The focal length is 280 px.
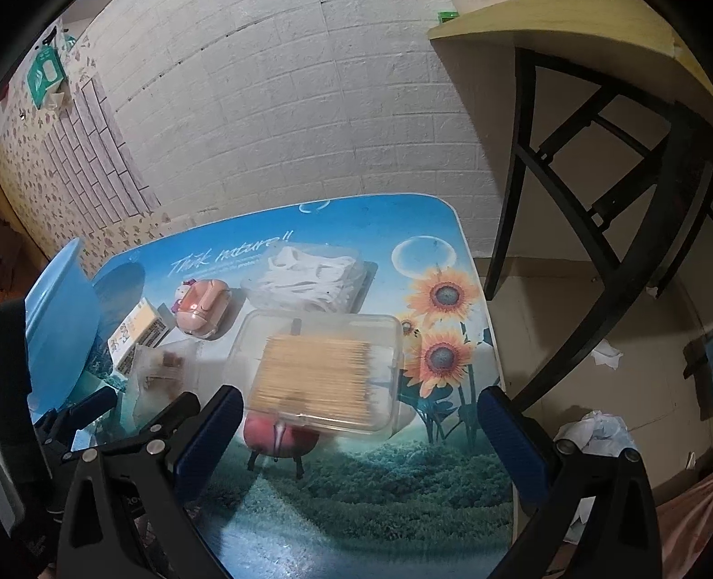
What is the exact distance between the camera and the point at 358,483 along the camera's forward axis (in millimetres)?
110

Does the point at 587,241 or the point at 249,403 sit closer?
the point at 249,403

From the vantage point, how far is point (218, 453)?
0.078 metres

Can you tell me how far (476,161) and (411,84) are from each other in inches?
9.69

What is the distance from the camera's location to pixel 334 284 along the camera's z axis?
17.6cm

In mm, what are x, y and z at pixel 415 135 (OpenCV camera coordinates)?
(134, -360, 564)

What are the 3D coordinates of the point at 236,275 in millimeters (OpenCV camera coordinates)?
(-107, -13, 231)

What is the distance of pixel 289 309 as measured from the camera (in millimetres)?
186

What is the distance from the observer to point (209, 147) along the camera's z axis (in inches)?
24.26

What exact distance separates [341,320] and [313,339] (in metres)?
0.023

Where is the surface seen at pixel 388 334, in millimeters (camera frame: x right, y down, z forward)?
(19, 27, 166)

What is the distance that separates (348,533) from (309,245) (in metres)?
0.186

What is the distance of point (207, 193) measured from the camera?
28.98 inches

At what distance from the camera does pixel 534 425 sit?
0.070 meters

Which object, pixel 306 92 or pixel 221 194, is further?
pixel 221 194

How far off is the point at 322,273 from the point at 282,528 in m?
0.157

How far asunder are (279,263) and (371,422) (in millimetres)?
129

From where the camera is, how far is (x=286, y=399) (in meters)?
0.137

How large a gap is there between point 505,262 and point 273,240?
79.4cm

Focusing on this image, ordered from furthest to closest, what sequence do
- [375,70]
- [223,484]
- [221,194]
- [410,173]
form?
[221,194], [410,173], [375,70], [223,484]

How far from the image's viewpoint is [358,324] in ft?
0.570

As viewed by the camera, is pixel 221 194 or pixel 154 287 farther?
pixel 221 194

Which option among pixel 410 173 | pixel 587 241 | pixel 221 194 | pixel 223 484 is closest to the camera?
pixel 223 484
